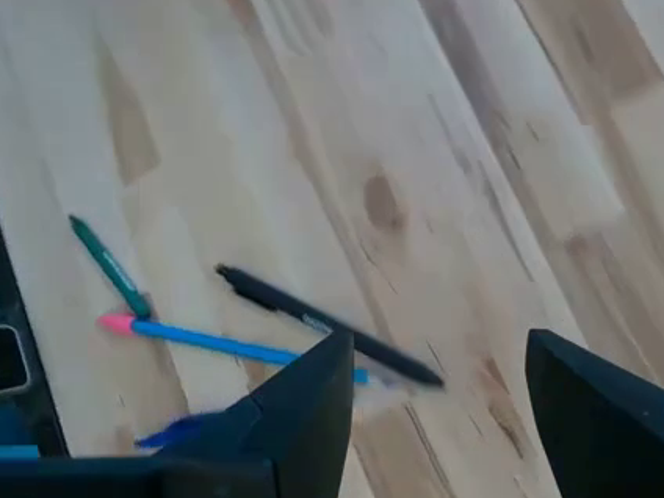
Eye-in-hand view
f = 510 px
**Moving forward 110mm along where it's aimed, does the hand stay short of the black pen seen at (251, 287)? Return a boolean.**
true

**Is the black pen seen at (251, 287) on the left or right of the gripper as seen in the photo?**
left

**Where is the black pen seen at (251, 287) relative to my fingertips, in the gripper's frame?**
left by 95mm / down by 58mm / forward by 171mm

